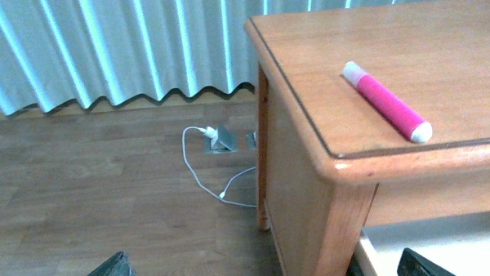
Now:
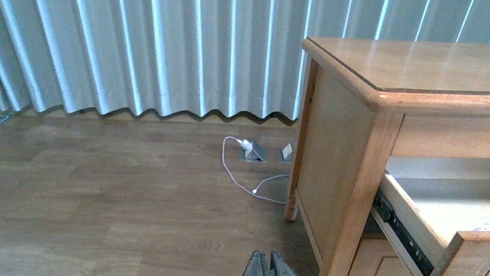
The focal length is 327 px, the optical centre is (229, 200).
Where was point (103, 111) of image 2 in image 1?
[46, 108]
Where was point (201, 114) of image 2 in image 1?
[158, 98]
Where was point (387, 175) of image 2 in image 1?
[362, 240]
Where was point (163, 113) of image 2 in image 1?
[115, 101]
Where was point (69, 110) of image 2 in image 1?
[7, 112]
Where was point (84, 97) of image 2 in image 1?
[22, 94]
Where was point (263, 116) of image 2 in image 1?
[229, 91]
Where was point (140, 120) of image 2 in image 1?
[92, 112]
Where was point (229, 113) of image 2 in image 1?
[190, 93]
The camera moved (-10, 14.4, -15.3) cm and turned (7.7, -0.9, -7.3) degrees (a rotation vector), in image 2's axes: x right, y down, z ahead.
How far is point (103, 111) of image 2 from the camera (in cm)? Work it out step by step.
In image 1: (46, 108)
Lens distortion: small
Corrected for the turn = (46, 108) rotated by (-7.7, 0.9, 7.3) degrees = (68, 133)
Parallax in x = 68 - 103 = -35 px
Pixels from centre = 68 - 229 = -161 px
Depth = (focal length · move right - pixels from centre · move ahead) / parallax = (327 · (-10) - (-161) · (-15.3)) / (-35) = (-3270 - 2463.3) / (-35) = -5733.3 / (-35) = 163.8 cm
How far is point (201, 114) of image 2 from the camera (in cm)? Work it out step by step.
In image 1: (158, 98)
Lens distortion: small
Corrected for the turn = (158, 98) rotated by (-7.7, 0.9, 7.3) degrees = (176, 137)
Parallax in x = 176 - 201 = -25 px
Pixels from centre = 176 - 229 = -53 px
Depth = (focal length · move right - pixels from centre · move ahead) / parallax = (327 · (-10) - (-53) · (-15.3)) / (-25) = (-3270 - 810.9) / (-25) = -4080.9 / (-25) = 163.2 cm
